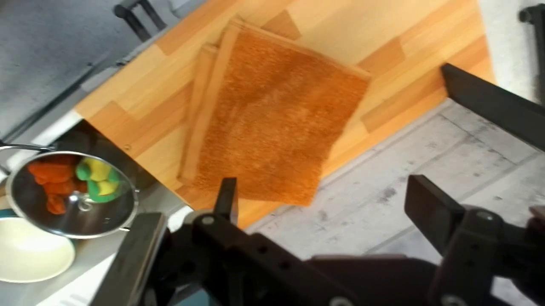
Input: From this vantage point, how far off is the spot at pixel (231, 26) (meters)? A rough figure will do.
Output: 0.29
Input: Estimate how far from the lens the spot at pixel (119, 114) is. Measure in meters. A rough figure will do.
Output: 0.31
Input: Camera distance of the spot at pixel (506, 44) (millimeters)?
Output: 364
